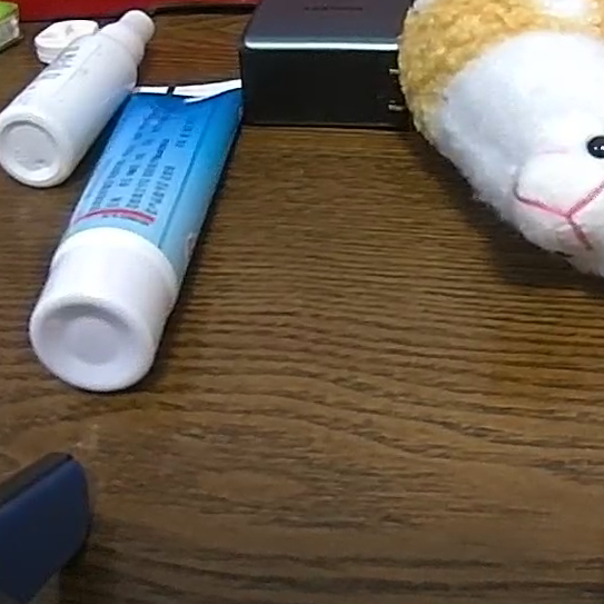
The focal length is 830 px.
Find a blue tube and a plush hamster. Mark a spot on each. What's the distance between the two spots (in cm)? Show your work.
Blue tube: at (138, 234), depth ≈ 17.9 cm
Plush hamster: at (583, 134), depth ≈ 18.1 cm
Offset in the image plane ≈ 10.2 cm
Depth offset = 18.1 - 17.9 = 0.2 cm
Straight-line distance = sqrt(offset in the image plane^2 + depth offset^2) = sqrt(10.2^2 + 0.2^2) = 10.2 cm
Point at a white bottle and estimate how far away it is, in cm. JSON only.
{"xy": [77, 111], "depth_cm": 23.8}
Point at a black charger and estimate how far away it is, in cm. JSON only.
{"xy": [322, 72], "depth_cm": 25.3}
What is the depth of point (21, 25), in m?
0.353
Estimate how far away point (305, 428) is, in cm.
17.1
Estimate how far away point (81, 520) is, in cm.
13.2
